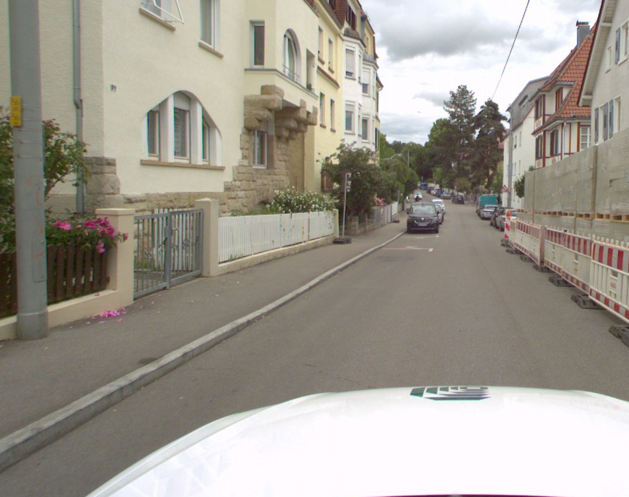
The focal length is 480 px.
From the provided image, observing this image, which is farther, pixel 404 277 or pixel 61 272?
pixel 404 277

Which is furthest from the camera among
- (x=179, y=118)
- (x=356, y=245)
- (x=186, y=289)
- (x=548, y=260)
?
(x=356, y=245)

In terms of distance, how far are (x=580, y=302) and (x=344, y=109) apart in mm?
23191

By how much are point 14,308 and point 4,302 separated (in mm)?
225

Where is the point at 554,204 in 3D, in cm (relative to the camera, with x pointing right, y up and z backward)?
(592, 103, -1071)

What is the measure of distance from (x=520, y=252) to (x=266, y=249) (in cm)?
813

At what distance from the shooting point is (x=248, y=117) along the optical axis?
15.7 m

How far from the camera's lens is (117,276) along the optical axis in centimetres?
753

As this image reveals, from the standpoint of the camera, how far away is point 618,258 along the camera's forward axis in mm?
5507

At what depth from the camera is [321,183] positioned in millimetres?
24566

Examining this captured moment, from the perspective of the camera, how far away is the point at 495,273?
10459 mm

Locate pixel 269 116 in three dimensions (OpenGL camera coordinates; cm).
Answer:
(-128, 416, -1573)

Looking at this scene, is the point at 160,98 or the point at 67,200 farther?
the point at 160,98

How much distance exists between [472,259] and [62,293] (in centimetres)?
986

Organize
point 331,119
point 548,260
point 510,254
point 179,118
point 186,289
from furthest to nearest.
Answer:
point 331,119 → point 510,254 → point 179,118 → point 548,260 → point 186,289

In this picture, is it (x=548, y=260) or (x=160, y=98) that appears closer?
(x=548, y=260)

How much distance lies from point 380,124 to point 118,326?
1465 inches

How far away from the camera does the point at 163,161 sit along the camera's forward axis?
12.2 meters

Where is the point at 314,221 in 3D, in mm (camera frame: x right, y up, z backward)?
(140, 924, -16876)

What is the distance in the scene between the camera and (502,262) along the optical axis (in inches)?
475

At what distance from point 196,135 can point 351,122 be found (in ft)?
54.6

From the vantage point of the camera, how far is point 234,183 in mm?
15372

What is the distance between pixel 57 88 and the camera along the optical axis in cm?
1035
